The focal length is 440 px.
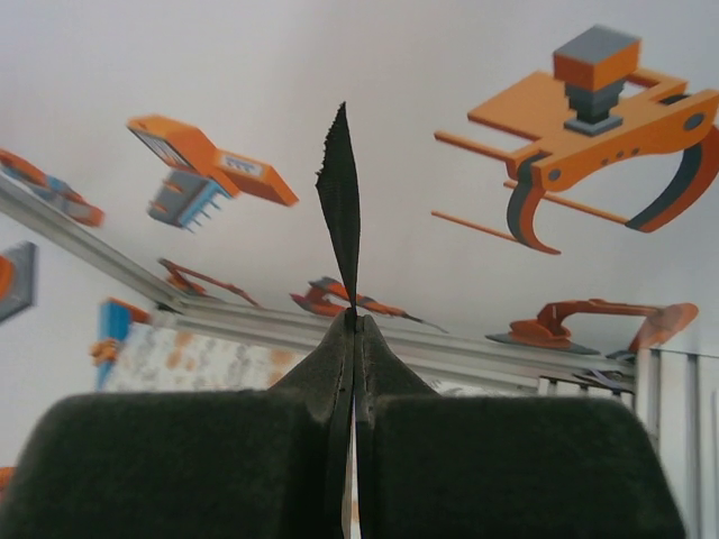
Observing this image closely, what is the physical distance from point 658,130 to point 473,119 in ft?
0.30

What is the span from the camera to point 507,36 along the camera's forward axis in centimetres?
19.9

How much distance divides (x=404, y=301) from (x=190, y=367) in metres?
0.35

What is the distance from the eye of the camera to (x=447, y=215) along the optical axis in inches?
13.42

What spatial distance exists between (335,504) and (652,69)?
22.0 cm

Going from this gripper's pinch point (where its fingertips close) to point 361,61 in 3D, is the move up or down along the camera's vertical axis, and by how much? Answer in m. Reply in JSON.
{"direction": "up", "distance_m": 0.130}

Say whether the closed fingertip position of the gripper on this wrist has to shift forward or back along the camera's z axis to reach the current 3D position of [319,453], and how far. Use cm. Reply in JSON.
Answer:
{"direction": "back", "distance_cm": 10.2}

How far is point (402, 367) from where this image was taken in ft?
0.32

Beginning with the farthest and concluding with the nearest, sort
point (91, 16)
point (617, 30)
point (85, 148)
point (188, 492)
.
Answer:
point (85, 148) → point (91, 16) → point (617, 30) → point (188, 492)

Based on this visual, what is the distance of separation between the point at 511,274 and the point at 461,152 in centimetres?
15.8

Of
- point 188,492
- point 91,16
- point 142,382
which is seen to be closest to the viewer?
point 188,492

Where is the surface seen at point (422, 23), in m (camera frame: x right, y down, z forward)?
(0.029, -0.115, 0.206)

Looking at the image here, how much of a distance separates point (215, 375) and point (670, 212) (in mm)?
575

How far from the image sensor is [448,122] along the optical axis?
10.08 inches

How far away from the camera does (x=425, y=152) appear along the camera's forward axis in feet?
0.94

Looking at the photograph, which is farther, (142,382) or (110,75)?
(142,382)

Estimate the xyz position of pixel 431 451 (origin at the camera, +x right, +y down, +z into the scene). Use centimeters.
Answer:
(0.5, 1.3, 3.2)

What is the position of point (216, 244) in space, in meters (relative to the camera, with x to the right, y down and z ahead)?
(-0.178, -0.029, 0.541)

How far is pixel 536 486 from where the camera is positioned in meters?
0.03

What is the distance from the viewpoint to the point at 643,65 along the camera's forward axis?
7.56 inches

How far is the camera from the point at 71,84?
34.1 cm

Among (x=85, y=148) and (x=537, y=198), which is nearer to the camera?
(x=537, y=198)

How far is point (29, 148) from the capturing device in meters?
0.47

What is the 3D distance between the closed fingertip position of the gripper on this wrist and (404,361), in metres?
0.42

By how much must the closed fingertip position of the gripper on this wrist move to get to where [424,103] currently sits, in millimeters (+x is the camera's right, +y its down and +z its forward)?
(37, -112, 100)

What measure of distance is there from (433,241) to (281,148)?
14.9 cm
